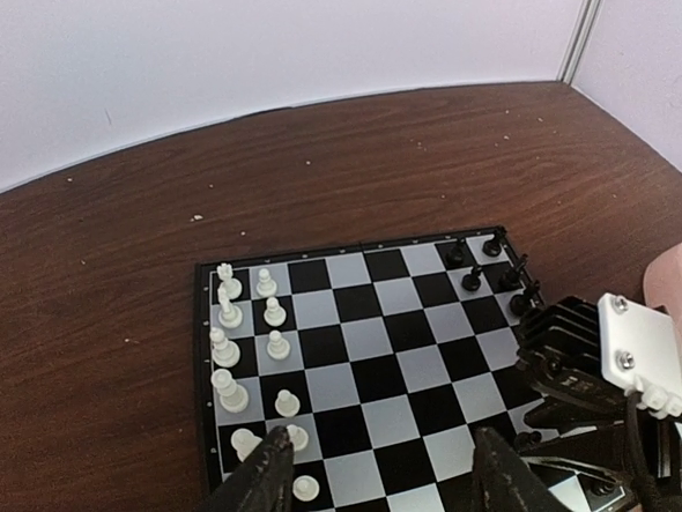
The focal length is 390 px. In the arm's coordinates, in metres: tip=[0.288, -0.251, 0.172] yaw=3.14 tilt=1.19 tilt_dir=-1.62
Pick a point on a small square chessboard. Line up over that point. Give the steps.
Small square chessboard: pixel (399, 364)
Going straight down, the gripper lands at: (356, 503)
Offset right in the image: about 0.026 m
Offset up in the image: about 0.096 m
Image right, in the arm's axes = (cos(yaw), sin(yaw)) = (cos(3.14), sin(3.14)) = (-1.000, 0.002)
Image up, in the arm's axes = (-sin(yaw), cos(yaw)) = (-0.002, -1.000)
Move = offset right * image right + offset up * image up = 0.026 * (-1.000, 0.002) + 0.096 * (-0.002, -1.000) = (-0.026, -0.096) m
New position = tip + move = (0.288, -0.251) + (-0.026, -0.096) = (0.262, -0.347) m
Length of the move = sqrt((-0.026)^2 + (-0.096)^2) = 0.099 m
Lined up before the move (within 0.02 m)? 0.099 >= 0.02, so no
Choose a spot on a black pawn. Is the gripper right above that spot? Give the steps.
Black pawn: pixel (517, 304)
Going straight down, the gripper lands at: (356, 503)
Offset right in the image: about 0.122 m
Offset up in the image: about 0.146 m
Image right, in the arm's axes = (cos(yaw), sin(yaw)) = (cos(3.14), sin(3.14)) = (-1.000, 0.002)
Image up, in the arm's axes = (-sin(yaw), cos(yaw)) = (-0.002, -1.000)
Move = offset right * image right + offset up * image up = 0.122 * (-1.000, 0.002) + 0.146 * (-0.002, -1.000) = (-0.122, -0.146) m
New position = tip + move = (0.288, -0.251) + (-0.122, -0.146) = (0.166, -0.397) m
Length of the move = sqrt((-0.122)^2 + (-0.146)^2) = 0.190 m
Lined up (within 0.02 m)? 0.190 >= 0.02, so no
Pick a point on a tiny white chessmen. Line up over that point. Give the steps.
Tiny white chessmen: pixel (232, 395)
Going straight down, the gripper lands at: (356, 503)
Offset right in the image: about -0.081 m
Offset up in the image: about 0.058 m
Image right, in the arm's axes = (cos(yaw), sin(yaw)) = (cos(3.14), sin(3.14)) = (-1.000, 0.002)
Image up, in the arm's axes = (-sin(yaw), cos(yaw)) = (-0.002, -1.000)
Move = offset right * image right + offset up * image up = -0.081 * (-1.000, 0.002) + 0.058 * (-0.002, -1.000) = (0.081, -0.058) m
New position = tip + move = (0.288, -0.251) + (0.081, -0.058) = (0.369, -0.309) m
Length of the move = sqrt(0.081^2 + (-0.058)^2) = 0.100 m
Lined up before the move (within 0.02 m)? 0.100 >= 0.02, so no
